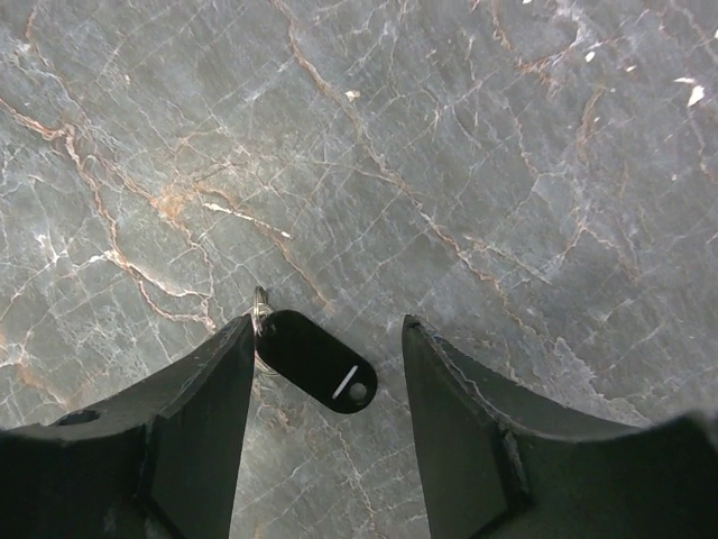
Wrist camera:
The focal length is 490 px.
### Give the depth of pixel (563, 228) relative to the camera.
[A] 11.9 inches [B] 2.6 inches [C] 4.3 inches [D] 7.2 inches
[D] 7.2 inches

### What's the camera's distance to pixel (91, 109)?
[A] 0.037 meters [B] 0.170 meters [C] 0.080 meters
[B] 0.170 meters

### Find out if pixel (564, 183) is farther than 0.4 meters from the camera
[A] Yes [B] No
[B] No

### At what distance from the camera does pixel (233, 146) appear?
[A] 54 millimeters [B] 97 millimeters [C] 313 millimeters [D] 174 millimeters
[D] 174 millimeters

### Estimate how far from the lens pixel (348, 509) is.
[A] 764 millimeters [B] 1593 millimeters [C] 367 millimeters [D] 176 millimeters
[D] 176 millimeters

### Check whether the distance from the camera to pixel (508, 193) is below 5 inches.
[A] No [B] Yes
[A] No

